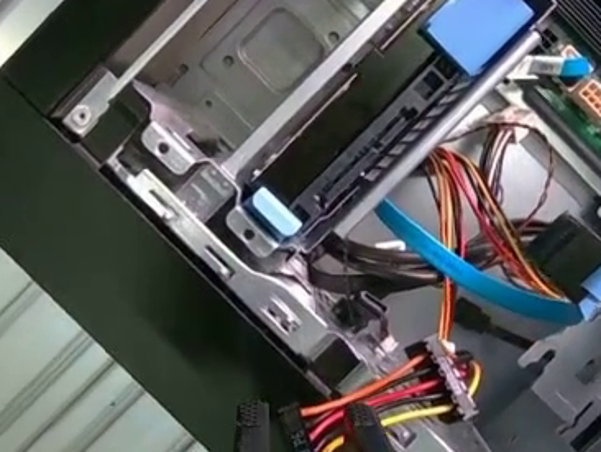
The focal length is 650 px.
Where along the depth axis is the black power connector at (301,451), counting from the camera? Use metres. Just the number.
0.177

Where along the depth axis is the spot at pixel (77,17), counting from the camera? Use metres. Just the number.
0.169

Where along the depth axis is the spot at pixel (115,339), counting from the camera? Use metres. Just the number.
0.182

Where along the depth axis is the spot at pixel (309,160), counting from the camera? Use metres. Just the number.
0.197

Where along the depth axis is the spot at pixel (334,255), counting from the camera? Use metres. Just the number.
0.294

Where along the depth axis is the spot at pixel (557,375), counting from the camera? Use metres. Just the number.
0.307

